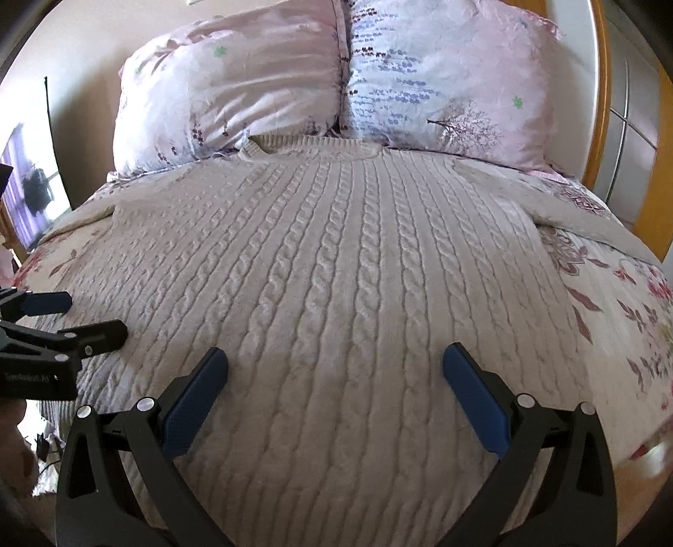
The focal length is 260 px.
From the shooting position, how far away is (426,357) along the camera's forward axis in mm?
109

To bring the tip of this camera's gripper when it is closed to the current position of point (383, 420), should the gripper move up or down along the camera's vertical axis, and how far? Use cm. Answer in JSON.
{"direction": "down", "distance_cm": 2.1}

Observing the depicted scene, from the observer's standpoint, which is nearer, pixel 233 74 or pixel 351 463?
pixel 351 463

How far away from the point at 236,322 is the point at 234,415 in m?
0.05

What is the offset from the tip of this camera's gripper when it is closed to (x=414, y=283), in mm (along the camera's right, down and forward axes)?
(44, -31, 16)

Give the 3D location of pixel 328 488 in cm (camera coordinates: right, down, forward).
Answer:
(-0.3, 7.7, 6.9)

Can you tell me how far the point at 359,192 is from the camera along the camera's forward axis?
0.24 metres

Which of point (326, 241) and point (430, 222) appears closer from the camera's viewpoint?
point (326, 241)

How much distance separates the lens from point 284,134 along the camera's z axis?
0.37 metres

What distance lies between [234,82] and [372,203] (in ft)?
1.08

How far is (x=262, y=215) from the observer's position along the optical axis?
0.701ft

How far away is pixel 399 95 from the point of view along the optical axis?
33.7cm

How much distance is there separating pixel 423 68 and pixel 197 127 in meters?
0.39

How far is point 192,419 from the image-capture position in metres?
0.07

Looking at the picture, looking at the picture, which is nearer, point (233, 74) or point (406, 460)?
point (406, 460)

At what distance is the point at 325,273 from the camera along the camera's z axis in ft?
0.51

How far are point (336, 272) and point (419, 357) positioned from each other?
71 mm

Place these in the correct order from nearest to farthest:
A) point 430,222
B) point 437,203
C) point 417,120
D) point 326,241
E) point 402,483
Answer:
point 402,483 → point 326,241 → point 430,222 → point 437,203 → point 417,120

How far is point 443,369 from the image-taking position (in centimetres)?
10.4

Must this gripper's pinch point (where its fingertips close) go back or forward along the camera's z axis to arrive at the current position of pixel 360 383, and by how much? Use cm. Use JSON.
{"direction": "back", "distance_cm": 2.8}

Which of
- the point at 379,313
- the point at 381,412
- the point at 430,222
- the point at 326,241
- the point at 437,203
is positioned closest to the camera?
the point at 381,412

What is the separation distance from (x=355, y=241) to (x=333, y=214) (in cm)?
4.4

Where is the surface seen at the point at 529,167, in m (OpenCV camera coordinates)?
(0.362, -0.199, 0.356)

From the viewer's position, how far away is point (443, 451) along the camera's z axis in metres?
0.08

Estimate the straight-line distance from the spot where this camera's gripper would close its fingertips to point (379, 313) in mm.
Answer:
26

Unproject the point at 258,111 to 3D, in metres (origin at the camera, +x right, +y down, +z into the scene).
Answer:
(-0.124, -0.261, 0.345)

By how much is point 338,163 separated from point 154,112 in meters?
0.38
